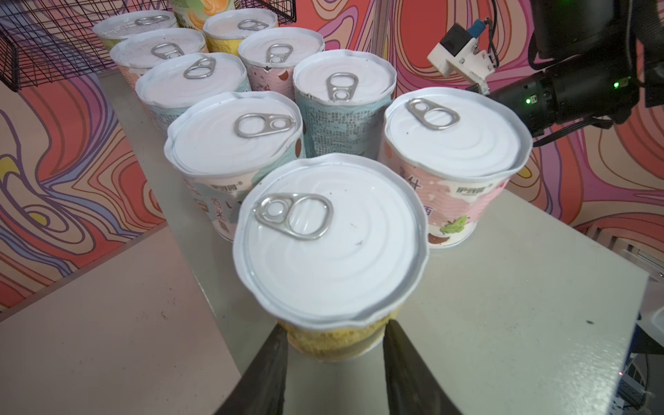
Seen from the camera, the spot at pixel (344, 204) lies at a depth of 9.5 cm.
The picture puts the pink can at pixel (452, 162) at a depth of 11.4 cm.
In the real scene, the spot at pixel (76, 365) and the pink can at pixel (452, 162) are separated by 66.7 cm, point to point.
Along the camera's viewing axis, the spot at pixel (113, 386) is 39.7 cm out.
